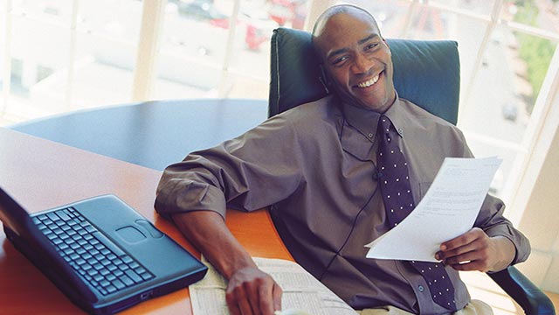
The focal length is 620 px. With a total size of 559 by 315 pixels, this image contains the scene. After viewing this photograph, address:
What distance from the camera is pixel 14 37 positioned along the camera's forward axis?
3129 mm

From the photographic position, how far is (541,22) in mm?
2525

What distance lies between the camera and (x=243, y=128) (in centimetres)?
204

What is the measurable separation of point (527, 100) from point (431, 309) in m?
1.57

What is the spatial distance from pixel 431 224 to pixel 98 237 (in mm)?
620

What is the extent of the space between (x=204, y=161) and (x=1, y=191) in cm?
47

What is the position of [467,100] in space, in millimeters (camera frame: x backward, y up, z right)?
(-2680, 248, 817)

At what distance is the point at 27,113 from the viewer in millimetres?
3279

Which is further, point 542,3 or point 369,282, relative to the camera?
point 542,3

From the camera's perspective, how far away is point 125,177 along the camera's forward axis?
1348 millimetres

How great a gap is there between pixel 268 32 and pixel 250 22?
0.31 feet

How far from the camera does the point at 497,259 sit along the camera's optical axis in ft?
4.75

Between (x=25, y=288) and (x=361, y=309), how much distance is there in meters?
0.74

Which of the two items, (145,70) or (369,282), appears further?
(145,70)

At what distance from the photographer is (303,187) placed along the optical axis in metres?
1.42

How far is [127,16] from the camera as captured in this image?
9.63 feet

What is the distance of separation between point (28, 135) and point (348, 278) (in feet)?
2.63

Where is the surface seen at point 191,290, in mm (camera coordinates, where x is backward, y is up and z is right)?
(-1019, -218, -145)

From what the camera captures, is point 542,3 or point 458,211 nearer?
point 458,211

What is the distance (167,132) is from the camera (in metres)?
1.88

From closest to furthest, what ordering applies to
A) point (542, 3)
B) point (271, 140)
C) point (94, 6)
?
1. point (271, 140)
2. point (542, 3)
3. point (94, 6)

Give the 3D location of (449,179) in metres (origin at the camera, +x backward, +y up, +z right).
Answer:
(-1.12, -0.04, 0.31)

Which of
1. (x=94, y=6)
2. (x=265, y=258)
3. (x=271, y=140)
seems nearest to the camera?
(x=265, y=258)
